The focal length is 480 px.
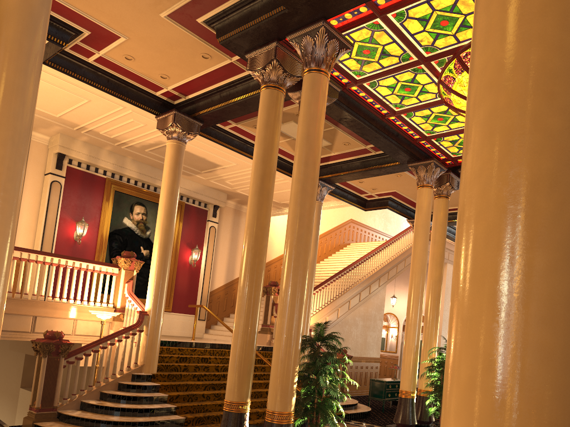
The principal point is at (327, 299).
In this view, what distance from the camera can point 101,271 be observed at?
9.58 metres

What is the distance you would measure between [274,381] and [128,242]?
9.53m

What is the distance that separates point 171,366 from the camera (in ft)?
31.5

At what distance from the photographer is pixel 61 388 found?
11.2m

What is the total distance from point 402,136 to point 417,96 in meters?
1.54

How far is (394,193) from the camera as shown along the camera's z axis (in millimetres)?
13960

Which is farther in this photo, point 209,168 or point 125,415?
point 209,168

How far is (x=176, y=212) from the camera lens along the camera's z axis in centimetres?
934

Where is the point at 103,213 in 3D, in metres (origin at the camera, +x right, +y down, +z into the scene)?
(-6.00, -2.35, 13.14)

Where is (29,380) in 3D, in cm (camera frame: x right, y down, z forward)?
(-733, 201, 1211)

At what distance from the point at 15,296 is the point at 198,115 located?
4.63m

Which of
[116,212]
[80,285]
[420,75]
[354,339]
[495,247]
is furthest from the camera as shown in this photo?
[354,339]

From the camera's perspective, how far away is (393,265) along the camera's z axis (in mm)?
18036

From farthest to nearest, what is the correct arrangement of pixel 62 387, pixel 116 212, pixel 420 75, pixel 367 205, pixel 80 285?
pixel 367 205 → pixel 116 212 → pixel 62 387 → pixel 80 285 → pixel 420 75

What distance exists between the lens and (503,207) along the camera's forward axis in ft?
3.30

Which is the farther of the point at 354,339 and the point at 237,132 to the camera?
the point at 354,339

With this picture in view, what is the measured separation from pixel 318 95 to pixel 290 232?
6.07ft

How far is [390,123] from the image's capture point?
31.0 feet

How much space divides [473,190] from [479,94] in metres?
0.23

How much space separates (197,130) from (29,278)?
4101 millimetres

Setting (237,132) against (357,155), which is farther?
(357,155)

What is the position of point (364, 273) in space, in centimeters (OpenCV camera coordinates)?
(141, -89, 1670)

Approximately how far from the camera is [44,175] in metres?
12.2
